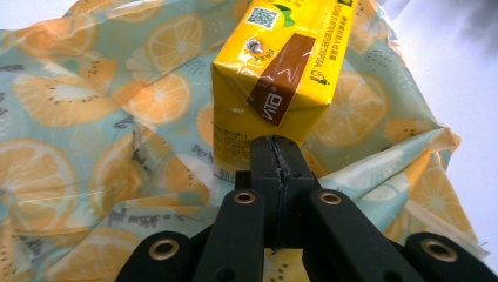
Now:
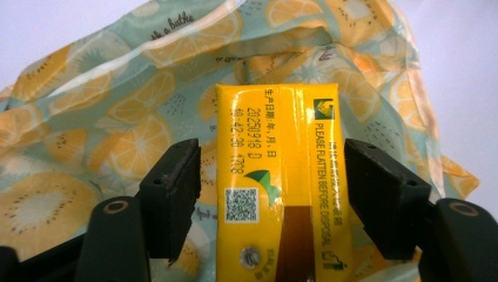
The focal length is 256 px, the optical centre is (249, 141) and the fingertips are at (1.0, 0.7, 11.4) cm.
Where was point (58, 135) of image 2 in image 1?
[93, 60]
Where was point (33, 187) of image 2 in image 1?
[69, 82]
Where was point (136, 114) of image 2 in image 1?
[167, 55]
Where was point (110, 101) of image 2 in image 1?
[157, 22]
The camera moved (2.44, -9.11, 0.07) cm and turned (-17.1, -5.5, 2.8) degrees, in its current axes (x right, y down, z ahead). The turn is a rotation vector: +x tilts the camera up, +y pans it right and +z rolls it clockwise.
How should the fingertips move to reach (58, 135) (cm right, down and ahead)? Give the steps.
Match in image 1: (93, 60)
Lens distortion: small
With the camera's turn undone = (93, 60) rotated by (17.1, 5.5, -2.8) degrees = (99, -19)
Parallax in y = -19 − 135 = -154 px
Pixels from centre = -19 − 141 = -160 px
Depth = (focal length × move down − pixels from centre × move ahead) / parallax = (256 × (-9.11) − (-160) × 0.07) / (-154) = (-2332.16 − (-11.2)) / (-154) = -2320.96 / (-154) = 15.1 cm
Right of the camera = (x − centre x) × depth / focal length = (58 − 249) × 15.1 / 256 = -11.3 cm
Down from the camera = (y − centre y) × depth / focal length = (135 − 141) × 15.1 / 256 = -0.4 cm
Offset = (right, down, depth) − fingertips = (-11.3, -0.4, 15.1) − (1.0, 0.7, 11.4) = (-12.3, -1.1, 3.7) cm
Would closing now pinch that exact spot? no
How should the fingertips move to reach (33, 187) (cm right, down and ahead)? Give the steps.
Match in image 1: (69, 82)
Lens distortion: small
With the camera's turn undone = (69, 82) rotated by (17.1, 5.5, -2.8) degrees = (81, 9)
Parallax in y = 9 − 187 = -178 px
Pixels from centre = 9 − 141 = -132 px
Depth = (focal length × move down − pixels from centre × move ahead) / parallax = (256 × (-9.11) − (-132) × 0.07) / (-178) = (-2332.16 − (-9.24)) / (-178) = -2322.92 / (-178) = 13.1 cm
Right of the camera = (x − centre x) × depth / focal length = (33 − 249) × 13.1 / 256 = -11.1 cm
Down from the camera = (y − centre y) × depth / focal length = (187 − 141) × 13.1 / 256 = 2.4 cm
Offset = (right, down, depth) − fingertips = (-11.1, 2.4, 13.1) − (1.0, 0.7, 11.4) = (-12.1, 1.7, 1.7) cm
Would closing now pinch that exact spot? no
